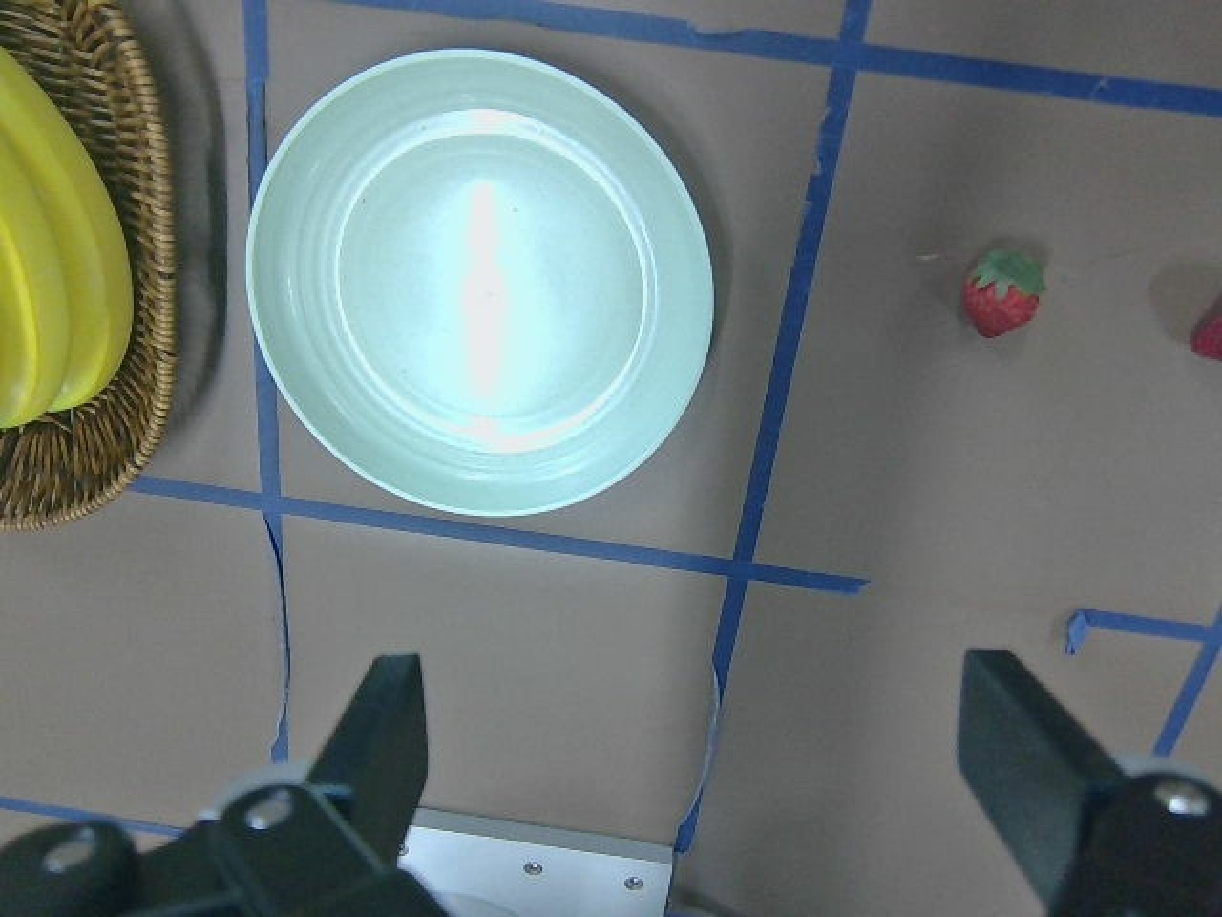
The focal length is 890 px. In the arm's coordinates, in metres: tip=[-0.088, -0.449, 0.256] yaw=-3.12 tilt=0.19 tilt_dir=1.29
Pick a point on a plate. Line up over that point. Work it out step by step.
Plate: at (482, 272)
Spot straight below the gripper: (695, 338)
Offset right in the image ≈ -0.091 m
Offset up in the image ≈ 0.026 m
Image right, in the arm's axes = (cos(yaw), sin(yaw)) = (cos(-3.12), sin(-3.12)) = (-1.000, -0.022)
Image up, in the arm's axes = (-sin(yaw), cos(yaw)) = (0.022, -1.000)
Move = offset right * image right + offset up * image up = -0.091 * (-1.000, -0.022) + 0.026 * (0.022, -1.000) = (0.092, -0.024) m
Goal = tip + move = (-0.088, -0.449) + (0.092, -0.024) = (0.004, -0.473) m
Distance to move = sqrt(0.092^2 + (-0.024)^2) = 0.095 m
Lined up to begin with (within 0.02 m)? 0.095 >= 0.02, so no
